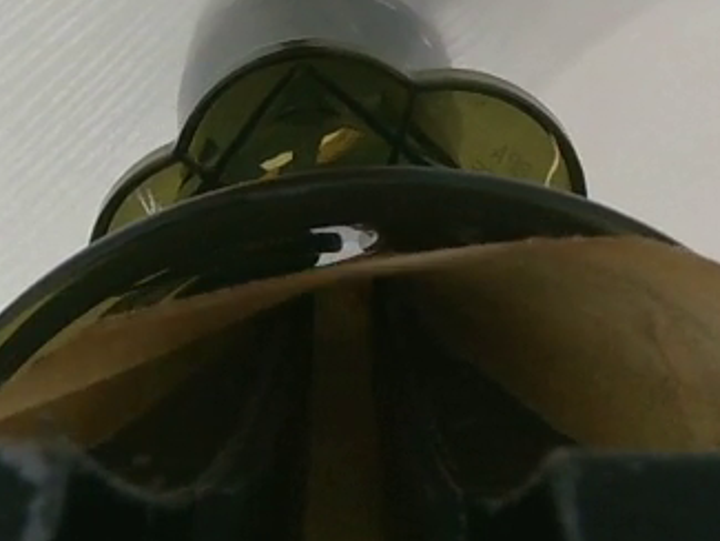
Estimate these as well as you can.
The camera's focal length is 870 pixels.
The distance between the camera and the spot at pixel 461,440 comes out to 79 mm.
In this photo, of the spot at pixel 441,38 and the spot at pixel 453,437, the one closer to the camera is the spot at pixel 453,437.
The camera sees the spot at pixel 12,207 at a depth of 295 mm.
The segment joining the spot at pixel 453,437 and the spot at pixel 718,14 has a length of 245 mm.
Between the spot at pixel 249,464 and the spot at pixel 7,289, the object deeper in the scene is the spot at pixel 7,289.
